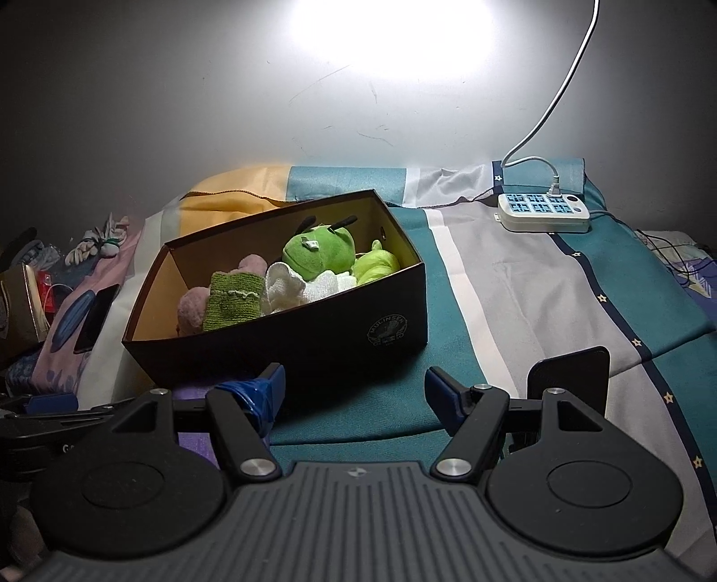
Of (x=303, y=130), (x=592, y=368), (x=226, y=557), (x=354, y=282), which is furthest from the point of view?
(x=303, y=130)

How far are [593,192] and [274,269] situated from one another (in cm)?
63.8

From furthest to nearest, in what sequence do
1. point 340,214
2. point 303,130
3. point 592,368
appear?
point 303,130
point 340,214
point 592,368

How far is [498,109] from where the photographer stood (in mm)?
567

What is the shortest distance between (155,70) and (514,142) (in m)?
0.79

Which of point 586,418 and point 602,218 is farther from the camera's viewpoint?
point 602,218

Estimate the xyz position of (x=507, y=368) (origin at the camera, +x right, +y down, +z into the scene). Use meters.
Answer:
(0.156, 0.083, 0.320)

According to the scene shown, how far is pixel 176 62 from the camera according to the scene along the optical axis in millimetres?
496

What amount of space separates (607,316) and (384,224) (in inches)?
13.00

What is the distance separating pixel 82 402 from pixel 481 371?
522 millimetres

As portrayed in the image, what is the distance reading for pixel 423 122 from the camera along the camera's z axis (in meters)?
0.60

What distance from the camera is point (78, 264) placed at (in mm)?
649

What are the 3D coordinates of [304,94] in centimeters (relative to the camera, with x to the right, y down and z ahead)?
(-10.6, -37.8, 56.4)

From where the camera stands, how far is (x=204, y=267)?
1.536 ft

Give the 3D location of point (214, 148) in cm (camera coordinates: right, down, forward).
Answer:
(-31.0, -30.2, 62.5)

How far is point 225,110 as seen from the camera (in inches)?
22.64

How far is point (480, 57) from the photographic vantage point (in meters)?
0.50

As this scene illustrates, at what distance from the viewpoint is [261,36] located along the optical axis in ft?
1.59

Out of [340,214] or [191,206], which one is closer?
[340,214]

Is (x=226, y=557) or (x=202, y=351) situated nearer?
(x=226, y=557)

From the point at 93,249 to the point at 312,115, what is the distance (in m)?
0.68

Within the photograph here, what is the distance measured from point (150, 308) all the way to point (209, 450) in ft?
0.75

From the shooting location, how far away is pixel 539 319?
0.36 meters
